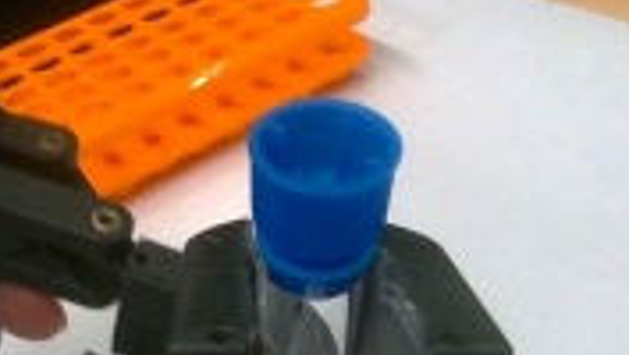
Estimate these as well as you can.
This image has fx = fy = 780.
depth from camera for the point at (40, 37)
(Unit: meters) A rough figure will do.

Maybe 0.43 m.

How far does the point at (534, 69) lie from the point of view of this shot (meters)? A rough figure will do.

Depth: 0.42 m.

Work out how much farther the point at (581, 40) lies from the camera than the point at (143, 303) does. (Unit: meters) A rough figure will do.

Estimated 0.29 m.

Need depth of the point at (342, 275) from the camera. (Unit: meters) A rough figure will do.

Roughly 0.08 m.

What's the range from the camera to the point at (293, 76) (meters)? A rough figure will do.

Roughly 0.41 m from the viewpoint.

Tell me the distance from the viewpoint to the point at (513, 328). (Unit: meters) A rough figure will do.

The point at (513, 328) sits about 0.28 m away.

